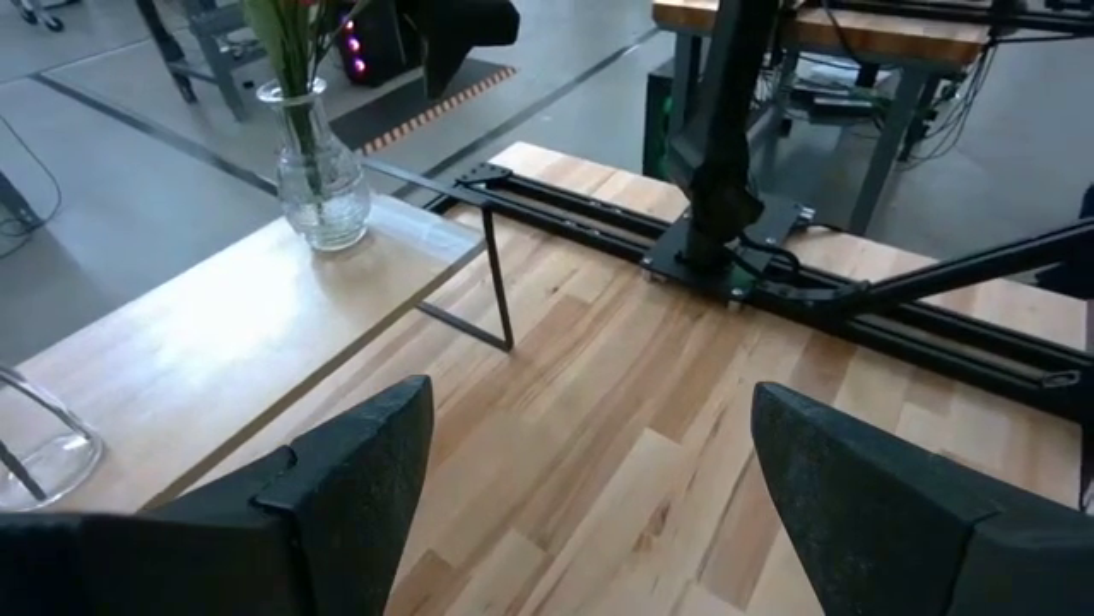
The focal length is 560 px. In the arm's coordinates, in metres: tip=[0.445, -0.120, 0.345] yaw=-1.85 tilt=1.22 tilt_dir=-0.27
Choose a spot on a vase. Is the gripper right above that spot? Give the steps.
Vase: pixel (325, 194)
Where the gripper would land: below the image
Offset right in the image ≈ -0.188 m
Offset up in the image ≈ 0.316 m
Image right, in the arm's axes = (cos(yaw), sin(yaw)) = (cos(-1.85), sin(-1.85)) = (-0.276, -0.961)
Image up, in the arm's axes = (-sin(yaw), cos(yaw)) = (0.961, -0.276)
Move = offset right · image right + offset up · image up = -0.188 · (-0.276, -0.961) + 0.316 · (0.961, -0.276) = (0.356, 0.093) m
Goal = tip + move = (0.445, -0.120) + (0.356, 0.093) = (0.801, -0.027) m
Distance to move = √(0.356² + 0.093²) = 0.368 m
Lined up (within 0.02 m)? 0.368 ≥ 0.02, so no
